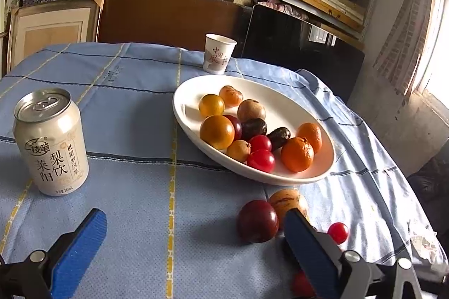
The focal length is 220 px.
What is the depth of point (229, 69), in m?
0.524
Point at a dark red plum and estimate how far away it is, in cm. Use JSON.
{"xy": [257, 221], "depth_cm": 17.3}
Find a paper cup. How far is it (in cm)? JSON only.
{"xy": [219, 54], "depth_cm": 44.8}
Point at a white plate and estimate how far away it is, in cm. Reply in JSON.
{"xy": [281, 112], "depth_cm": 38.3}
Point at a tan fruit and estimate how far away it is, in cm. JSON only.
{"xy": [286, 200], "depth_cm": 19.7}
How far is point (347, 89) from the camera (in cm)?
131.2
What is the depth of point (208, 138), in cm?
22.7
